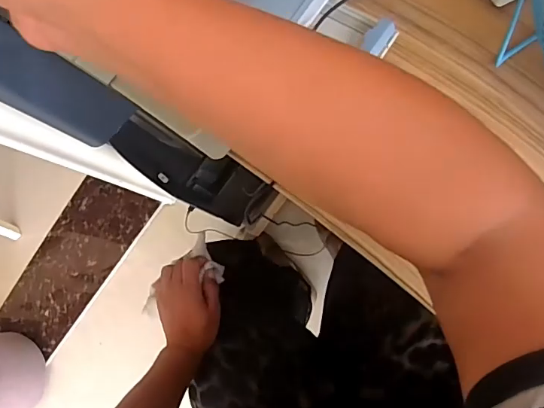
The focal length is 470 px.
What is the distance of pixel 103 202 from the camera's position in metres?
1.26

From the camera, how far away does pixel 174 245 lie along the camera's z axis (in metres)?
1.20

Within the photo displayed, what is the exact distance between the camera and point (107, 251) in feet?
4.08

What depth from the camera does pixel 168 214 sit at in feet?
3.99

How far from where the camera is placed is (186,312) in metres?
0.59

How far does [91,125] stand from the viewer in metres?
0.37

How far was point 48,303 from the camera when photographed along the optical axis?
1.27 meters

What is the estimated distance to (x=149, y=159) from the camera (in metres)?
0.74
